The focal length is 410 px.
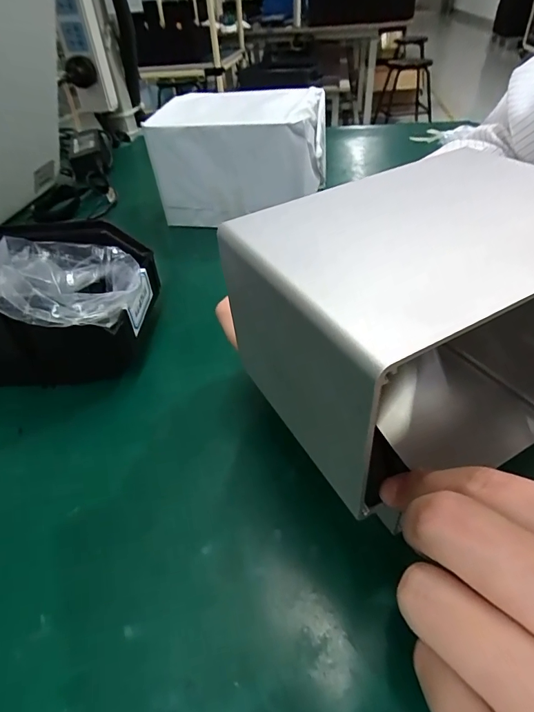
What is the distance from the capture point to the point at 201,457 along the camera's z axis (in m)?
0.24

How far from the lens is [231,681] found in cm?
16.2

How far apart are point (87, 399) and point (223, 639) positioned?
0.18m

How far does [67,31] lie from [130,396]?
63.9 cm

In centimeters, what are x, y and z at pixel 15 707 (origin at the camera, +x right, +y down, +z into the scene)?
(-9.9, 13.8, 15.9)

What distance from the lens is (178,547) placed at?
0.660ft

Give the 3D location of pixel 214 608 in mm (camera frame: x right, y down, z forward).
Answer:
(-23, 112, 180)

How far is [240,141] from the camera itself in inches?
15.12

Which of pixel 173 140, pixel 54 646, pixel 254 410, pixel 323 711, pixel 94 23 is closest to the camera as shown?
pixel 323 711

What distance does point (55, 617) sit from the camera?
0.18m

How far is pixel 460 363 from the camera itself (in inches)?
7.47

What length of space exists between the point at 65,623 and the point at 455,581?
0.17 m

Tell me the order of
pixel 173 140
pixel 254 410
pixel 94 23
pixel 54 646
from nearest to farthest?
pixel 54 646, pixel 254 410, pixel 173 140, pixel 94 23

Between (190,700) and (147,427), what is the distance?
14.4 centimetres

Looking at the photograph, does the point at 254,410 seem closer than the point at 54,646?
No

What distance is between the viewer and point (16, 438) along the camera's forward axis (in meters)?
0.26

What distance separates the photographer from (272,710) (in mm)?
154

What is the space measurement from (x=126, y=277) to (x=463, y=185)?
0.22 metres

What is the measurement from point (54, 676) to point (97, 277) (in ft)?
0.81

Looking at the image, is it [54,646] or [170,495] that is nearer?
[54,646]

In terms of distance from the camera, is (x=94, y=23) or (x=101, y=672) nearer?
(x=101, y=672)

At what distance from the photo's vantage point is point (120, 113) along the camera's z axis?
70.0 cm

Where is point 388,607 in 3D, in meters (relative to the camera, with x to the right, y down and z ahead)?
(0.051, 0.107, 0.173)
